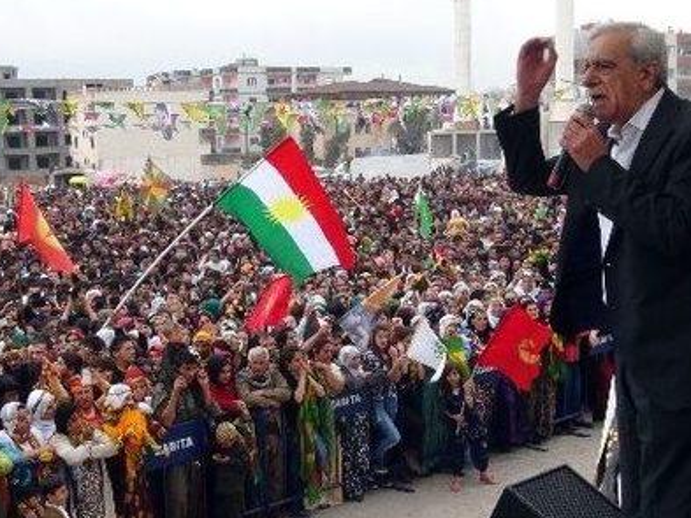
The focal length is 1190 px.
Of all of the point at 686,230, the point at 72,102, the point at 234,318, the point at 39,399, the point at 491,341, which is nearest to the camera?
the point at 686,230

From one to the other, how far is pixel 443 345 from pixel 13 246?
1459 centimetres

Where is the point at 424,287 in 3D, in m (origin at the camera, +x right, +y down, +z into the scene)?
(1.06, 0.38, 16.02)

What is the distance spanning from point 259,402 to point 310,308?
3900 millimetres

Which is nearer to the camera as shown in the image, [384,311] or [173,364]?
[173,364]

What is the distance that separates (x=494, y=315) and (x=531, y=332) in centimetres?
203

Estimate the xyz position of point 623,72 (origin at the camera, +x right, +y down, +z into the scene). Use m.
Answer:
(0.57, -0.38, 2.46)

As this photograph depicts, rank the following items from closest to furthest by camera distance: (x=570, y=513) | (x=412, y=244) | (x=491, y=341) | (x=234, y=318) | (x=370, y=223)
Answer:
(x=570, y=513), (x=491, y=341), (x=234, y=318), (x=412, y=244), (x=370, y=223)

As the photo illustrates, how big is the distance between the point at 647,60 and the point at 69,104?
3160 cm

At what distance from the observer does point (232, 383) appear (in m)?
9.22

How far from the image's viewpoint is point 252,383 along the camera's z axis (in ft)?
30.8

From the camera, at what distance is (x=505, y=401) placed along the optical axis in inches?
456

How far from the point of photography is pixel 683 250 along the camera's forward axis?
2.39 m

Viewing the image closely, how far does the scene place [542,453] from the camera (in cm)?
1182

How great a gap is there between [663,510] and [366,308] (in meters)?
8.58

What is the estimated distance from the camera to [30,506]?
727 cm

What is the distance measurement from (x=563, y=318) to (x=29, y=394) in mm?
6892

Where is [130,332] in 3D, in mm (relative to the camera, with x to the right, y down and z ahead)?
(-2036, 701, 11298)

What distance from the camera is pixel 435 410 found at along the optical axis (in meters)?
10.9

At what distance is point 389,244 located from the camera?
22965mm

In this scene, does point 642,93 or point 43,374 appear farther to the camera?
point 43,374

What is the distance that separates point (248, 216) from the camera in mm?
10337

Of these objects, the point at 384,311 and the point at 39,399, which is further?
the point at 384,311
